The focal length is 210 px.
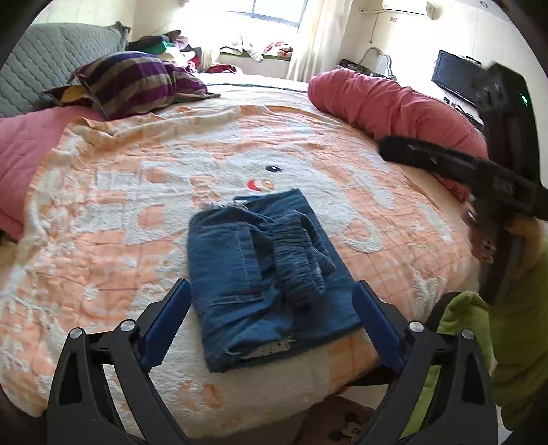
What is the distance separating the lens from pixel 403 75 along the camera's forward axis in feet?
6.03

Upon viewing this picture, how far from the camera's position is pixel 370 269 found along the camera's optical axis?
0.28m

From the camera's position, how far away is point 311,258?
0.680ft

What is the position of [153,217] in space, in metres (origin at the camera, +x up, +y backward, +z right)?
(0.012, -0.288, -0.183)

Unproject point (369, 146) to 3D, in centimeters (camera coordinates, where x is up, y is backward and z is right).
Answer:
(29.6, -68.5, 36.1)

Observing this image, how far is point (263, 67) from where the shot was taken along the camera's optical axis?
225.6cm

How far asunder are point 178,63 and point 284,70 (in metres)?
1.69

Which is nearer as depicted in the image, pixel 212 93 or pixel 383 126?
pixel 383 126

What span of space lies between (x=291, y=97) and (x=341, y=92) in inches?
14.18

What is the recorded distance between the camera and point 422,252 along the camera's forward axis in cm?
32.0

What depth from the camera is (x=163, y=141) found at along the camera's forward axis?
453mm

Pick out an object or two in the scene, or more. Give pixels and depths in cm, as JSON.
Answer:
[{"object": "elastic waistband", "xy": [298, 260], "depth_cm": 20.1}]

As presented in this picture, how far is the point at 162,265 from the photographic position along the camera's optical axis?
0.23m

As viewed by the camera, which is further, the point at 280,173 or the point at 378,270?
the point at 280,173

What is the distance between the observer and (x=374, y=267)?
28.0 cm

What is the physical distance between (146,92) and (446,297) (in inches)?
37.05

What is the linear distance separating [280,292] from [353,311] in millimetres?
99

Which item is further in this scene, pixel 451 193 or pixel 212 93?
pixel 212 93
